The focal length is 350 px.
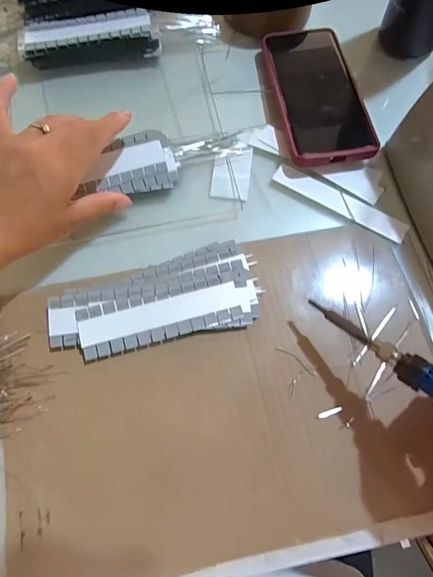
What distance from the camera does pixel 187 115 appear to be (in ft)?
1.171

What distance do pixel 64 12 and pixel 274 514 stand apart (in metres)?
0.506

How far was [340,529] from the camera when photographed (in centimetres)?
23.6

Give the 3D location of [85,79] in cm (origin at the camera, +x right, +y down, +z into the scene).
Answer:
(-14.0, -22.4, 37.4)

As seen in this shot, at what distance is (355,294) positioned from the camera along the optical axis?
28.6 centimetres

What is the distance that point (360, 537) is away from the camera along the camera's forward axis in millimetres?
233

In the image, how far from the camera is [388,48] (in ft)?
1.258

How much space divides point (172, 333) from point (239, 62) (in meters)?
0.306

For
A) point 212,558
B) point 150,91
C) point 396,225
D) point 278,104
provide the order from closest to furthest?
point 212,558, point 396,225, point 278,104, point 150,91

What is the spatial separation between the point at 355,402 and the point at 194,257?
0.557 feet

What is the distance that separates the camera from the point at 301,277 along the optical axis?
0.965 ft

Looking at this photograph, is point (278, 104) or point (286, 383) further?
point (278, 104)

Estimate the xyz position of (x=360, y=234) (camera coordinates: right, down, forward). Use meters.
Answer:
(0.125, -0.047, 0.303)

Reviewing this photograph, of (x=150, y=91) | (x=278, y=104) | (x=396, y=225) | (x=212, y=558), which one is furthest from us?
(x=150, y=91)

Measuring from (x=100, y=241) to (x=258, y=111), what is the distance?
8.12 inches

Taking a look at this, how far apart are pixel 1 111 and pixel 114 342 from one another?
19.4 cm

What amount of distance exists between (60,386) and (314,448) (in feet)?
0.645

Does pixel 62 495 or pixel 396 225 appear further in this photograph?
pixel 396 225

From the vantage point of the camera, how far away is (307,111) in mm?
340

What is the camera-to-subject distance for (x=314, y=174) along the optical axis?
324 millimetres

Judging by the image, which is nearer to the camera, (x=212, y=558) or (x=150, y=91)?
(x=212, y=558)

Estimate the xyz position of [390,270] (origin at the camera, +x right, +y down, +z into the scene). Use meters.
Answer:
(0.147, -0.015, 0.294)

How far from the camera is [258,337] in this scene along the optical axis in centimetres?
27.9
